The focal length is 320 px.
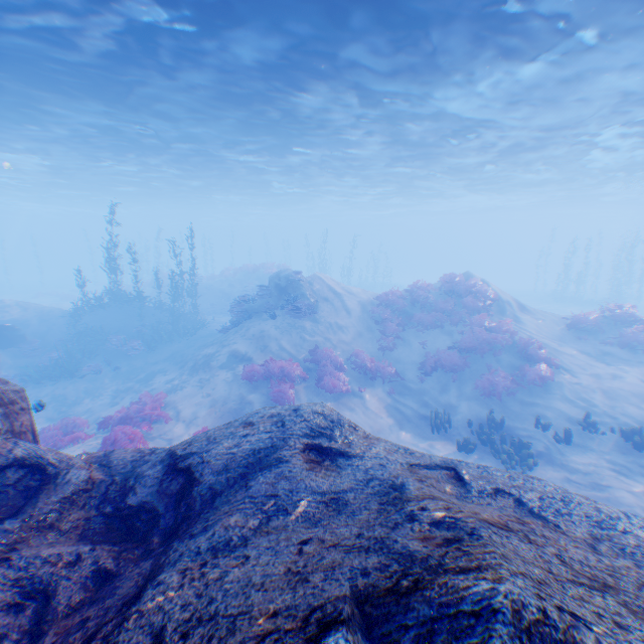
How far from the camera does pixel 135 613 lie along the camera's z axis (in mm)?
2748

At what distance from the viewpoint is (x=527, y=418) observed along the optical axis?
40.5 feet

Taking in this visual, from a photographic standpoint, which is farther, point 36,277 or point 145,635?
point 36,277

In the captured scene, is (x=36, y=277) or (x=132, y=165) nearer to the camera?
(x=132, y=165)

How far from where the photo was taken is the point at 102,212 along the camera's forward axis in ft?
214

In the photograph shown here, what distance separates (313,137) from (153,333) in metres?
16.4

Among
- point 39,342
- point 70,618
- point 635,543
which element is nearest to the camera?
point 70,618

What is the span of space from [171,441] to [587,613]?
10.7 m

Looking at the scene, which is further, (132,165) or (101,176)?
(101,176)

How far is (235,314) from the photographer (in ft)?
61.6

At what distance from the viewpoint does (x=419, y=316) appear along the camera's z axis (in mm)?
17609

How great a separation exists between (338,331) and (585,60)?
1426cm

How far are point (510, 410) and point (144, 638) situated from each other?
44.7 feet

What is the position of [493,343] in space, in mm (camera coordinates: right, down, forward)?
(7842, 989, 14719)

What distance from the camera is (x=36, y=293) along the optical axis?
38.8 metres

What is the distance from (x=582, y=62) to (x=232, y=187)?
107 ft

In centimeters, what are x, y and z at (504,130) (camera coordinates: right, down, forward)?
(1053, -1105, 1856)

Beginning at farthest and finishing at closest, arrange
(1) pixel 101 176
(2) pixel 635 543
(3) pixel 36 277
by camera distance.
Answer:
1. (3) pixel 36 277
2. (1) pixel 101 176
3. (2) pixel 635 543

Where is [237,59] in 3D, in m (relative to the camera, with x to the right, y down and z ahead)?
(-3.05, -9.52, 11.70)

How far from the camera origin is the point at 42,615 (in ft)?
10.1

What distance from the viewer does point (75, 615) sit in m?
3.10

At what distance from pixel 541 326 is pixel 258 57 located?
18176 millimetres

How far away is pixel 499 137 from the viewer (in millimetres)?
19750
